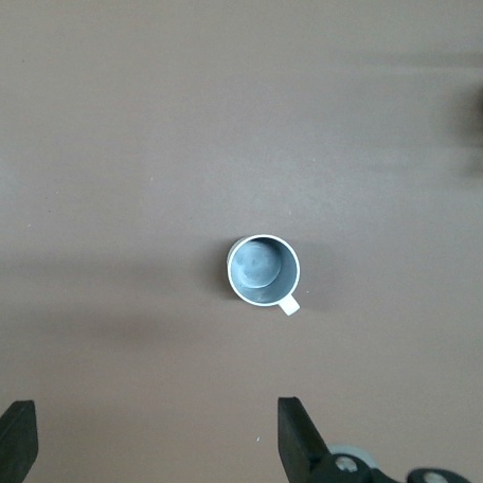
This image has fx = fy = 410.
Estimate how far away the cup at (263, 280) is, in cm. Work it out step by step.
True size ~ 9.9 cm
Endpoints: (263, 234), (263, 306)
Apparent size = 306 - 234 = 72 px
Depth = focal length * true size / apparent size = 410 * 9.9 / 72 = 56.4 cm
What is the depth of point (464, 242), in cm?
55.0
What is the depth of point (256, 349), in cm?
58.2
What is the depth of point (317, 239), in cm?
56.4
